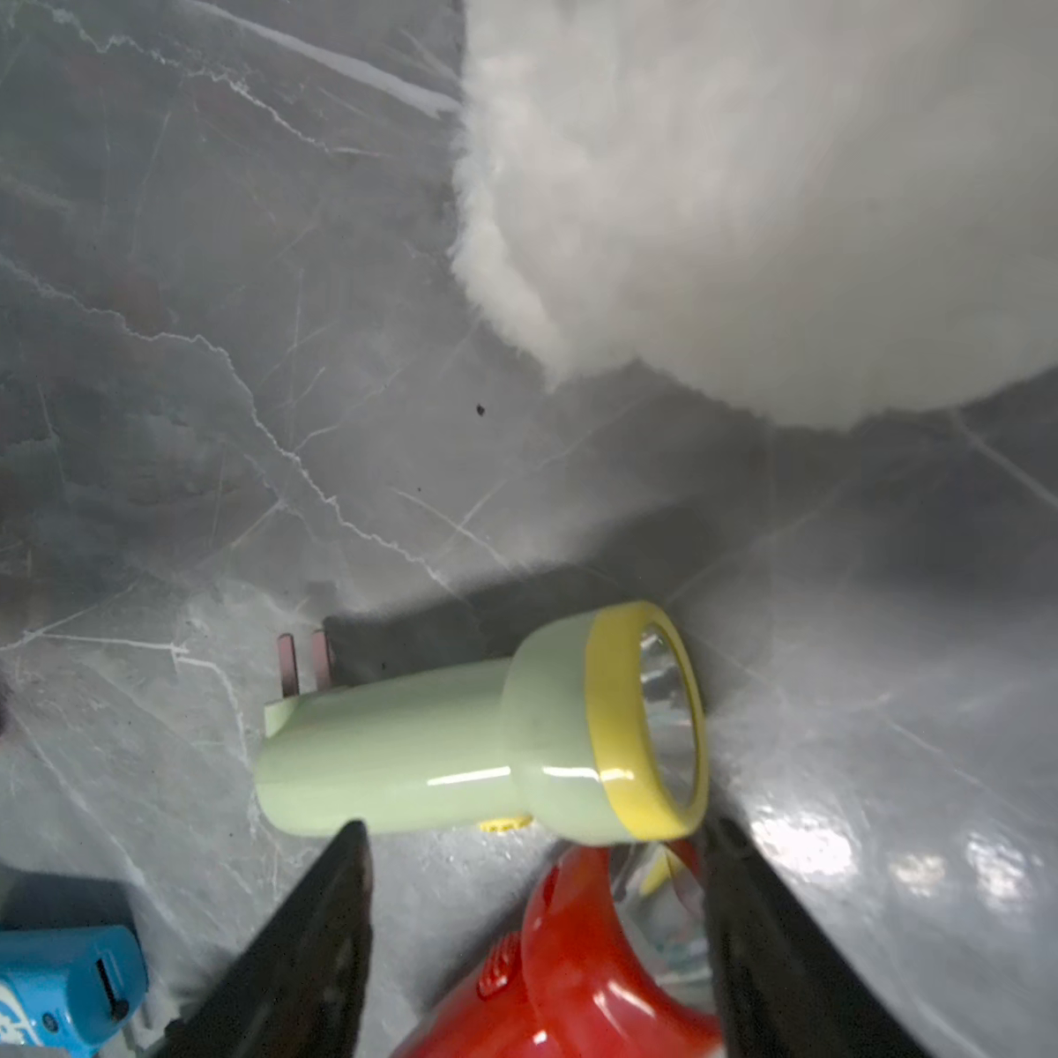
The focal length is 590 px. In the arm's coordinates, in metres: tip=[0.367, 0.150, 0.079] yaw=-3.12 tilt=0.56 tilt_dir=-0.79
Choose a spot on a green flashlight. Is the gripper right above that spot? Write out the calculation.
Green flashlight: at (562, 733)
Where the gripper would land: (569, 788)
Error right in the image ≈ -0.002 m
Error up in the image ≈ 0.010 m
Image right, in the arm's axes = (cos(yaw), sin(yaw)) = (cos(-3.12), sin(-3.12)) = (-1.000, -0.022)
Image up, in the arm's axes = (-sin(yaw), cos(yaw)) = (0.022, -1.000)
Move = error right · image right + error up · image up = -0.002 · (-1.000, -0.022) + 0.010 · (0.022, -1.000) = (0.002, -0.010) m
Target = tip + move = (0.367, 0.150) + (0.002, -0.010) = (0.369, 0.140) m
Length of the move = √(0.002² + (-0.010)²) = 0.010 m
Lined up (within 0.02 m)? 0.010 < 0.02, so yes
